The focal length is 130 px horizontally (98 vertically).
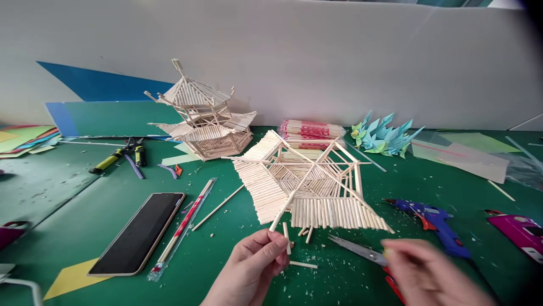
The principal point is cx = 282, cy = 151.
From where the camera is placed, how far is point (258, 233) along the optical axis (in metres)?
0.179

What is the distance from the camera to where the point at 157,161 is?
1.311ft

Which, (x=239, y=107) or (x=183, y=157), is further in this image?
(x=239, y=107)

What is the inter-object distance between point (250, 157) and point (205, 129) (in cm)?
17.6

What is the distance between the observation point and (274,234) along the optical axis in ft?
0.580

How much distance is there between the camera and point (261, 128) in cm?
57.5

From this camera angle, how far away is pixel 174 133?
0.343m

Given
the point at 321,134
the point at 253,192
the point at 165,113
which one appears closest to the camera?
the point at 253,192

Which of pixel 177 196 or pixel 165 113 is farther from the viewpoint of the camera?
pixel 165 113

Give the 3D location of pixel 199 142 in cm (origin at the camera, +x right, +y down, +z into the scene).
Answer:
(-28.8, -4.0, 46.6)

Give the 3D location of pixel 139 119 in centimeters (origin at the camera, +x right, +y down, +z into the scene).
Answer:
(-52.0, -15.6, 48.8)

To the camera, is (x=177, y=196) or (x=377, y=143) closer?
(x=177, y=196)

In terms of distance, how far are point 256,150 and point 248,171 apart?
0.073m

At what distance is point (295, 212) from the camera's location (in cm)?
19.0

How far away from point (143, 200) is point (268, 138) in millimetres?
339

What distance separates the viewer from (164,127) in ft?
1.151

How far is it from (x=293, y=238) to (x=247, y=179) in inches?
7.07

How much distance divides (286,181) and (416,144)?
54.9 cm

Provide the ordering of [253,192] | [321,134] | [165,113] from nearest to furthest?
[253,192] → [321,134] → [165,113]

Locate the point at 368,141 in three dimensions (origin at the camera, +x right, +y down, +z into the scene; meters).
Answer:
(0.300, -0.047, 0.464)

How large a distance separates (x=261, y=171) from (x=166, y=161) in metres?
0.351

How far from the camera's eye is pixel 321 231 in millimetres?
268

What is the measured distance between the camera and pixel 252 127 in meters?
0.574
